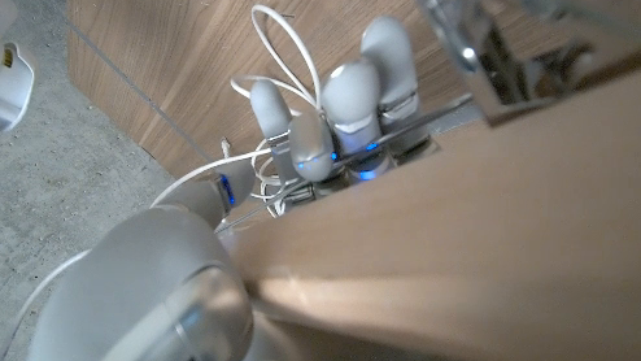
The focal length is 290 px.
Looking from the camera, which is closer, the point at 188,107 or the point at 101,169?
the point at 188,107

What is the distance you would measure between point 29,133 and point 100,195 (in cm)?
19.3

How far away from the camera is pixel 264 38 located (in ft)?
1.126

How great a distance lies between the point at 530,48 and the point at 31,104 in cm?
89.8

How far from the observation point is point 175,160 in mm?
686

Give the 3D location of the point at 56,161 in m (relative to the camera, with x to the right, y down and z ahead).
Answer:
(-0.616, -0.040, 0.597)

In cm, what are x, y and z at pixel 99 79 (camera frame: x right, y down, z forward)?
(-48.9, -20.4, 57.3)

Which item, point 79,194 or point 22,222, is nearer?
point 22,222

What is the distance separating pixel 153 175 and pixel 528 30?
2.617 feet

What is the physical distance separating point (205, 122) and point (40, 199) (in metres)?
0.428

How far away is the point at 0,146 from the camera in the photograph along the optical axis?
534mm

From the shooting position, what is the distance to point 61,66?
2.079 feet

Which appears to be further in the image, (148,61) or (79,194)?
(79,194)

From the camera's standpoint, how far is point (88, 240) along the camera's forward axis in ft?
2.016

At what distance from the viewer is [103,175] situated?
2.156ft

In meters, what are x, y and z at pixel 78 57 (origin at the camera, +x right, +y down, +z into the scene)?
(-0.517, -0.241, 0.547)

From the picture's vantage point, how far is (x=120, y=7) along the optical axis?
40.1 centimetres

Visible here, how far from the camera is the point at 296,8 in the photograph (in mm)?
304

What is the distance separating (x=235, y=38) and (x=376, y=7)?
7.31 inches

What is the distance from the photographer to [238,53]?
378 mm

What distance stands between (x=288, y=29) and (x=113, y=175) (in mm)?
620

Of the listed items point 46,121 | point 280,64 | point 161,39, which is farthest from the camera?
point 46,121

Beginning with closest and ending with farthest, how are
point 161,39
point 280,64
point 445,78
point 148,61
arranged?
point 445,78 < point 280,64 < point 161,39 < point 148,61
